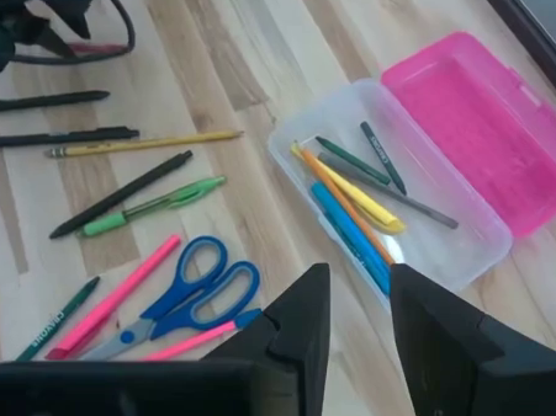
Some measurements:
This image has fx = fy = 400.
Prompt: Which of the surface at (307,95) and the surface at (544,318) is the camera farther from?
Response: the surface at (307,95)

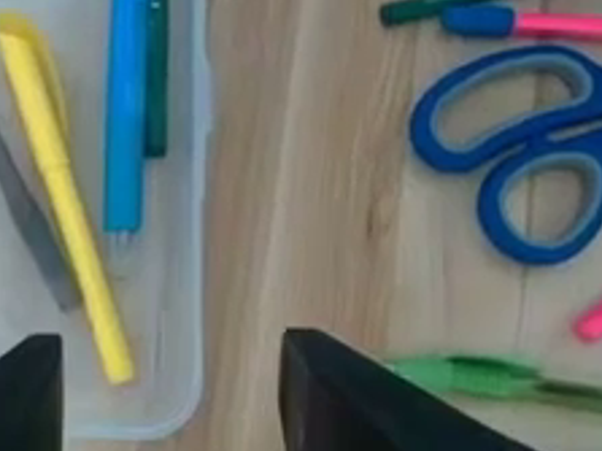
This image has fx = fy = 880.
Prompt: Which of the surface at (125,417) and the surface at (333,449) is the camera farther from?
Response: the surface at (125,417)

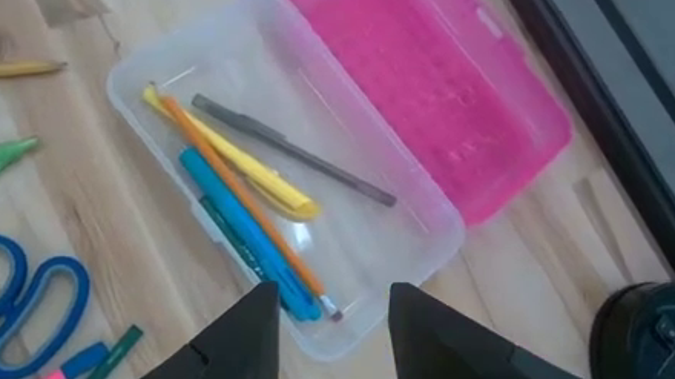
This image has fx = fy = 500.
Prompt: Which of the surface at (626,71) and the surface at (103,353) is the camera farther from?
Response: the surface at (626,71)

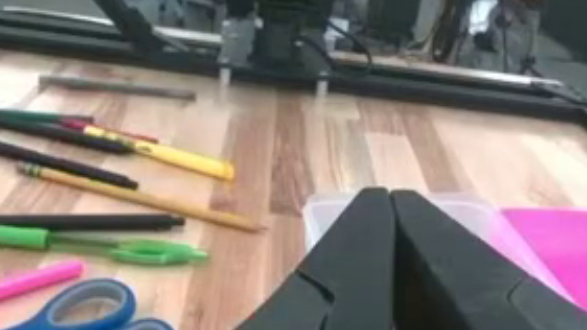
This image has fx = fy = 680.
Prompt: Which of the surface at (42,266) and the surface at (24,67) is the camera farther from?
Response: the surface at (24,67)

